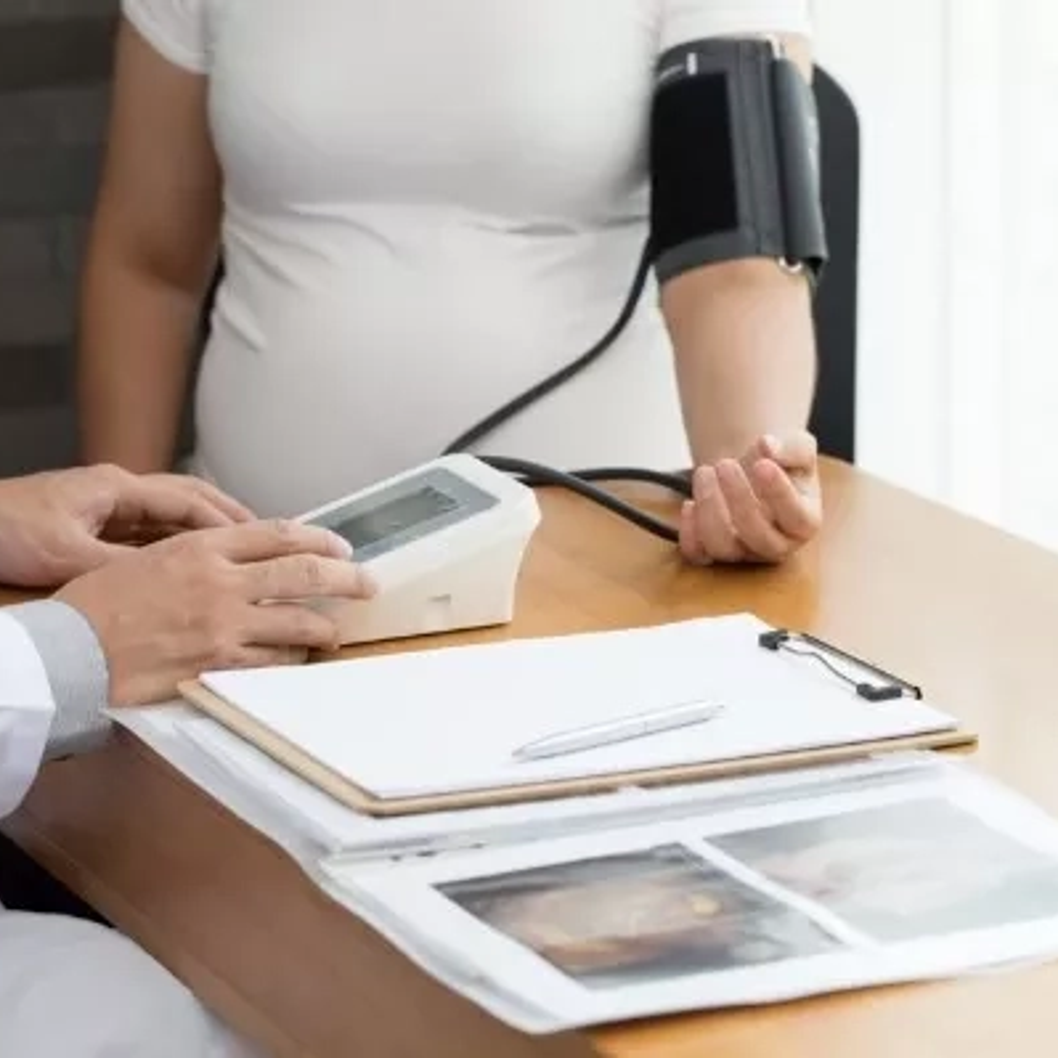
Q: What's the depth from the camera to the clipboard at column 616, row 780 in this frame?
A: 1.85 m
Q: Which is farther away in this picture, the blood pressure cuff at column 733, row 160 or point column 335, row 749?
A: the blood pressure cuff at column 733, row 160
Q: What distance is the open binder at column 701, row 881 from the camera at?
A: 1.76 m
